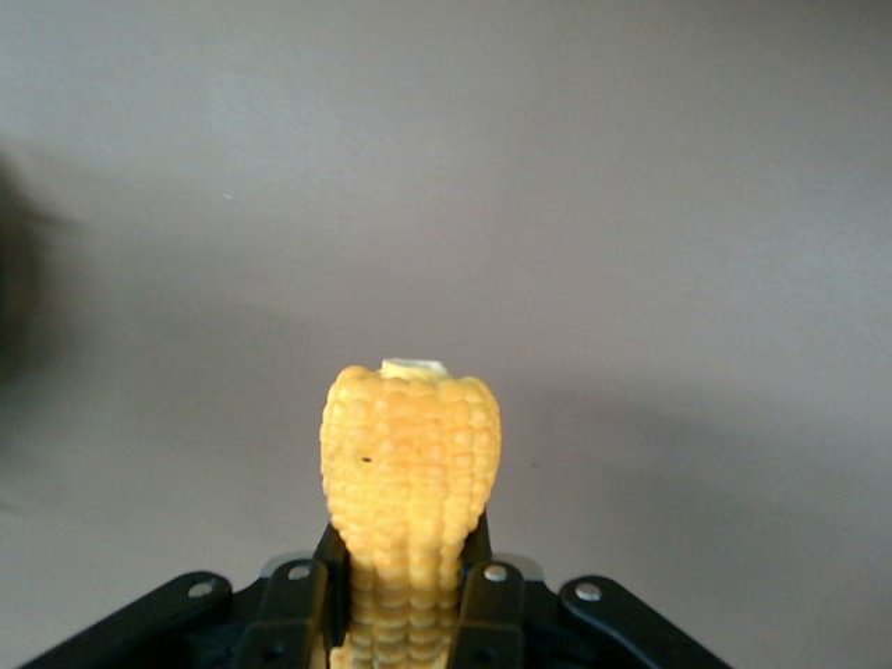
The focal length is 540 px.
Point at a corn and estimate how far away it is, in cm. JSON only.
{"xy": [410, 435], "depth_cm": 12.6}
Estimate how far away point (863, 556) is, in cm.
35.8
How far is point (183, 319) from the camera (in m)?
0.38
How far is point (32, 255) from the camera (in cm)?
38.4
